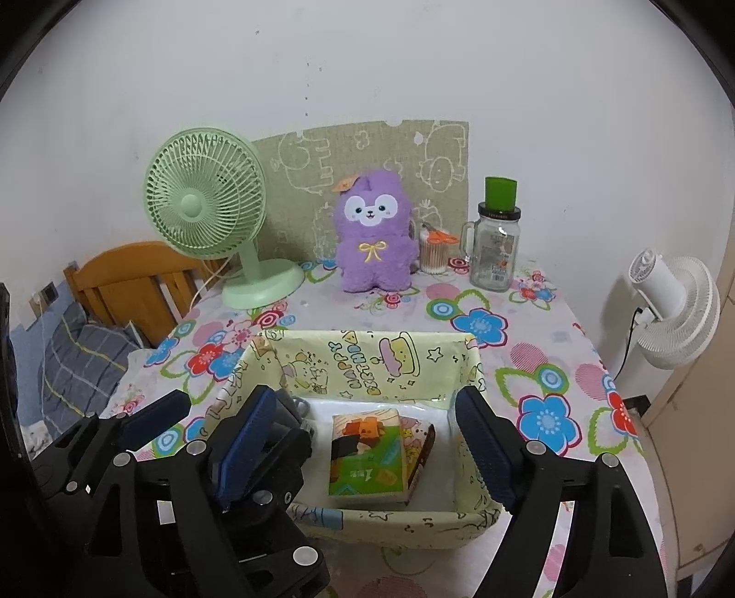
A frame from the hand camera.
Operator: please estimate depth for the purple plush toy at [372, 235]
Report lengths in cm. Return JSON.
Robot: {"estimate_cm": 44.5}
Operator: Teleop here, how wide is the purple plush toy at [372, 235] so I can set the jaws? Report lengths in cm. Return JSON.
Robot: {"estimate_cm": 12.5}
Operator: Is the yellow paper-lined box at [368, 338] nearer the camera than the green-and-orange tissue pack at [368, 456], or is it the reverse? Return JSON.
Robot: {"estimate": "green-and-orange tissue pack"}
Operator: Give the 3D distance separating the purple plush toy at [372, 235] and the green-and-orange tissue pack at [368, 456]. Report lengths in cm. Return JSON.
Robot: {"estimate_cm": 34.7}
